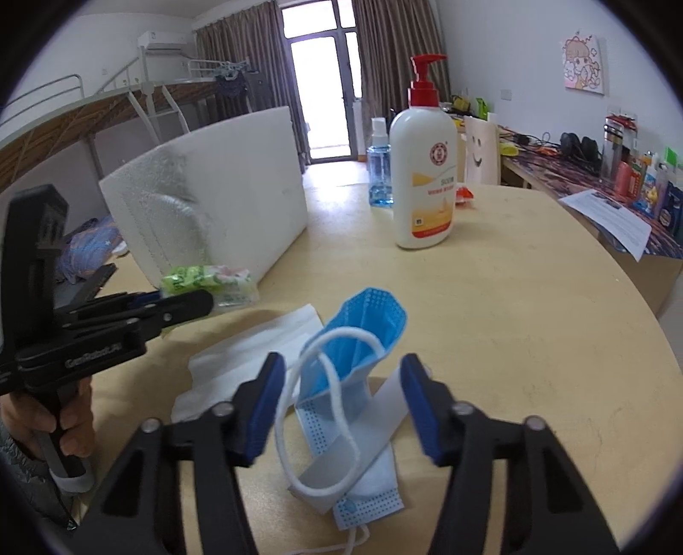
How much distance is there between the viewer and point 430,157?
0.655 feet

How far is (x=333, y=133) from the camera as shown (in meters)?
3.180

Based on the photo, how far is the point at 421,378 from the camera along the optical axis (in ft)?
0.305

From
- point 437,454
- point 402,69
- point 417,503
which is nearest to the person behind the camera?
point 437,454

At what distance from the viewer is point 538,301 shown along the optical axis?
0.188m

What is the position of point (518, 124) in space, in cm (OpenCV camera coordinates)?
(116.0, -109.3, 116.2)

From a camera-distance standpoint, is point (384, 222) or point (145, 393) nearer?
point (145, 393)

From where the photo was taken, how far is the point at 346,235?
0.304m

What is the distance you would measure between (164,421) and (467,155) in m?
1.163

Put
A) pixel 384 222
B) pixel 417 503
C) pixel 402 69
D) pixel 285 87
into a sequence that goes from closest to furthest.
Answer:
pixel 417 503
pixel 384 222
pixel 402 69
pixel 285 87

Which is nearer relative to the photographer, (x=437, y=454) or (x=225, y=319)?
(x=437, y=454)

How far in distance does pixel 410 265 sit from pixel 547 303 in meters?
0.142

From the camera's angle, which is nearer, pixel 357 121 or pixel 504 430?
pixel 504 430

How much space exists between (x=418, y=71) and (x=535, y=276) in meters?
0.225

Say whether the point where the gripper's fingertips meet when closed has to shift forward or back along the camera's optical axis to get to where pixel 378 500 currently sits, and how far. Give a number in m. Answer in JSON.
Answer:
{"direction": "back", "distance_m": 0.034}

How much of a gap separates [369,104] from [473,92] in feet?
4.617

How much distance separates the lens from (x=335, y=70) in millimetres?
2539

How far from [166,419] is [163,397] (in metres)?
0.022

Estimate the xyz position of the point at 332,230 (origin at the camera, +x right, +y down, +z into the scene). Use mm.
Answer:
(-12, -75, 319)

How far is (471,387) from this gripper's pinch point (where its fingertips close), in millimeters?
88

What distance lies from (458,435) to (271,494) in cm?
11.1

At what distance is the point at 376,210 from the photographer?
34.7cm

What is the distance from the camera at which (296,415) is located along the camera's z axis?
0.148m

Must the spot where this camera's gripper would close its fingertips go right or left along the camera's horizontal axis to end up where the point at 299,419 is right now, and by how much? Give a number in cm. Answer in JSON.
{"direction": "left", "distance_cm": 2.7}

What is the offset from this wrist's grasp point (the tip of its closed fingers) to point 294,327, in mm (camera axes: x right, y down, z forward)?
(-38, -9, 68)

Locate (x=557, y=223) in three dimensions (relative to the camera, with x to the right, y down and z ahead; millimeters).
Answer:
(327, -102, 286)

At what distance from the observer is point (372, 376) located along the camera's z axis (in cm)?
16.4
